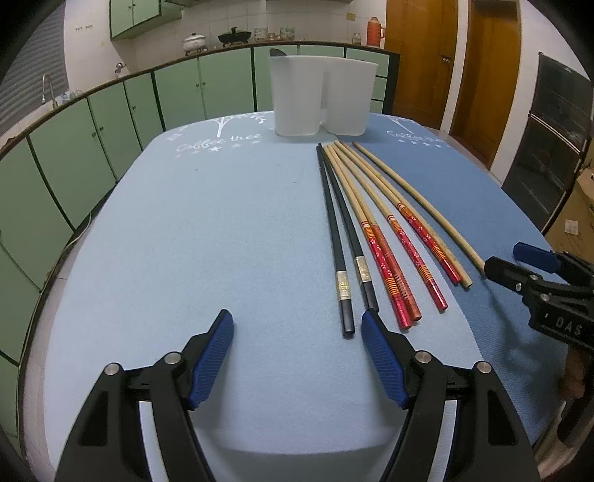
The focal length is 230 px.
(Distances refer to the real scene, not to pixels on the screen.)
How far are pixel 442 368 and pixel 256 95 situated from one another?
2.069 meters

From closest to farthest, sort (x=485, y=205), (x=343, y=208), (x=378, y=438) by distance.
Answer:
1. (x=378, y=438)
2. (x=343, y=208)
3. (x=485, y=205)

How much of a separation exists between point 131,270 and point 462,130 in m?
3.146

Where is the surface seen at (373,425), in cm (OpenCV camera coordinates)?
(3.8, 8.6, 8.4)

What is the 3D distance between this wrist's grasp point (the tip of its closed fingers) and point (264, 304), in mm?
19

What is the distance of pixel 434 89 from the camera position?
1.739 meters

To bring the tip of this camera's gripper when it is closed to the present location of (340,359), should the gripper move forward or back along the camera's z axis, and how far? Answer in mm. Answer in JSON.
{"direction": "back", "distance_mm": 21}

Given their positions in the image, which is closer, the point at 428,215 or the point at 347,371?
the point at 347,371

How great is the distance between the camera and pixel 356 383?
0.328ft

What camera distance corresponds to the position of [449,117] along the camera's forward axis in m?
1.913

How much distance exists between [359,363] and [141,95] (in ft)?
7.234

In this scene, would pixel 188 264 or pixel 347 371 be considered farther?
pixel 188 264

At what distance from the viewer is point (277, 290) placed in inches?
5.41

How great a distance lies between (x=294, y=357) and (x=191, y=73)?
218.9cm

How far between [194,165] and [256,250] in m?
0.169

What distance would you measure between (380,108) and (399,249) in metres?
2.025

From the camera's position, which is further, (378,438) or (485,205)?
(485,205)

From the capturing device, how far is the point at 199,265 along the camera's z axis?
5.89 inches

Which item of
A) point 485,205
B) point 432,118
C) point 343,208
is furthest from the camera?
point 432,118

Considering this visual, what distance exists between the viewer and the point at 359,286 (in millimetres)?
139

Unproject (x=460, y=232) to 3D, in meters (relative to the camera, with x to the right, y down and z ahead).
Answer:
(0.154, -0.018, 0.173)

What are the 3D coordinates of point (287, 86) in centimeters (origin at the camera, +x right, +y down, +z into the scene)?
(-1.2, -21.6, 24.0)

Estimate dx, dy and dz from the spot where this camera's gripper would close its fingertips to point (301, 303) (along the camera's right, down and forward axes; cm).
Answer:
(0.3, -0.5, 0.1)

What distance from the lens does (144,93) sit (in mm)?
1253

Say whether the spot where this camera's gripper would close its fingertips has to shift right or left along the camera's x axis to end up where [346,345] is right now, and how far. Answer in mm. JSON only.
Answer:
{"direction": "right", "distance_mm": 27}

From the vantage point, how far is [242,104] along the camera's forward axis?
162.8 centimetres

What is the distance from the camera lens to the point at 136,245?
16.2cm
